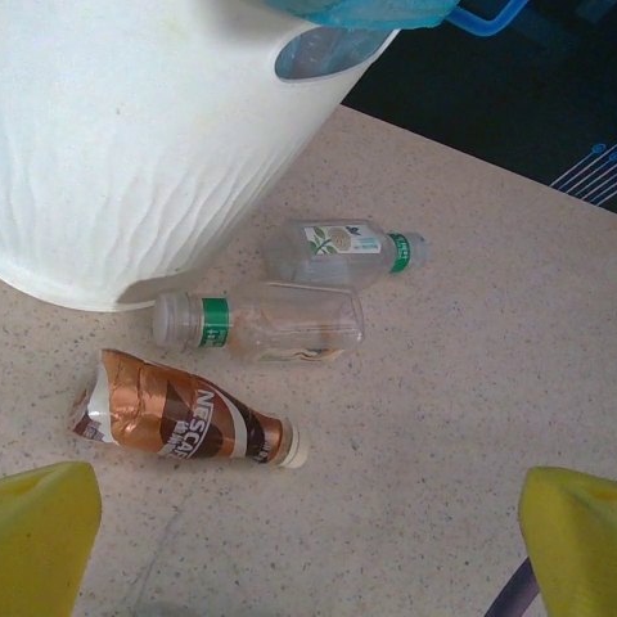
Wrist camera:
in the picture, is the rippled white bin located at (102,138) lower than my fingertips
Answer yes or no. No
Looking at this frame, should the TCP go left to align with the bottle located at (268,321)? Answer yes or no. Yes
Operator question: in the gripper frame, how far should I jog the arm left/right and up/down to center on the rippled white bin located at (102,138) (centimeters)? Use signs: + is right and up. -8.6, 4.2
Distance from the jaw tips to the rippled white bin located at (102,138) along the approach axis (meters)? 0.146
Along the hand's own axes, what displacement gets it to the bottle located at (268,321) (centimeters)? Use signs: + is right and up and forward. -3.1, -10.9, 26.5
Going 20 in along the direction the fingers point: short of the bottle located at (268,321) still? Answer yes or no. No
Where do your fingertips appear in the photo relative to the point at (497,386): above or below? Below
